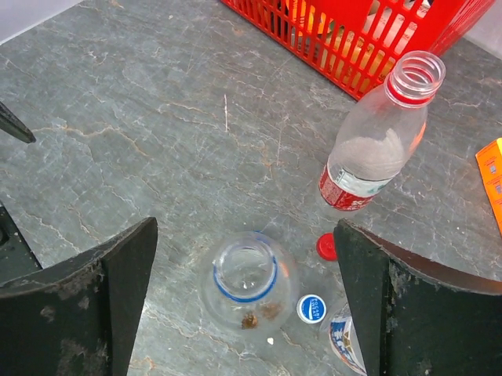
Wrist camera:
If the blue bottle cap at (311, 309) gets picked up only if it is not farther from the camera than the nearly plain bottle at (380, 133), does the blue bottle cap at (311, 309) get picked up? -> no
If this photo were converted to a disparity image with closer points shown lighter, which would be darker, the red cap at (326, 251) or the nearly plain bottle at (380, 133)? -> the red cap
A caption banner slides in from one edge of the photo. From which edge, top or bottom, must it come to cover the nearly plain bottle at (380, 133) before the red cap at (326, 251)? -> top
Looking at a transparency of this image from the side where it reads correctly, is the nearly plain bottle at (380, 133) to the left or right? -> right
